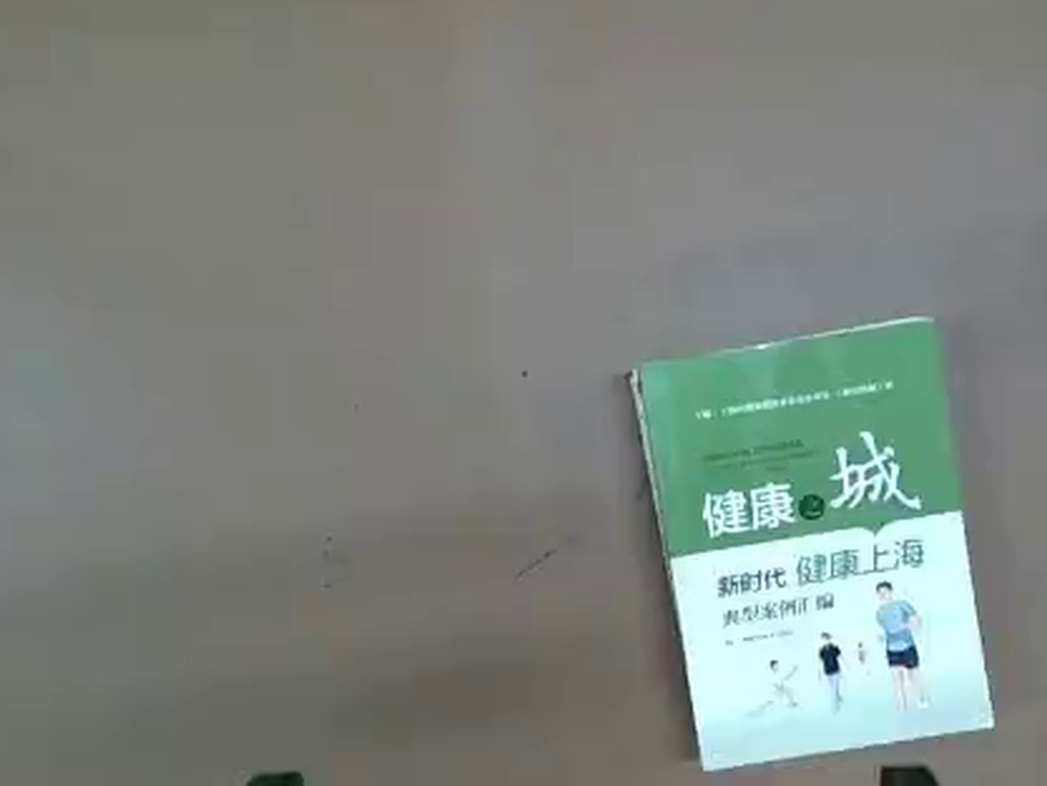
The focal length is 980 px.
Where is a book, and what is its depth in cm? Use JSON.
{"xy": [799, 455], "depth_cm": 55.8}
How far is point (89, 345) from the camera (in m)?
0.59
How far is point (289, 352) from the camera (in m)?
0.59
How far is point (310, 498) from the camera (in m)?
0.59
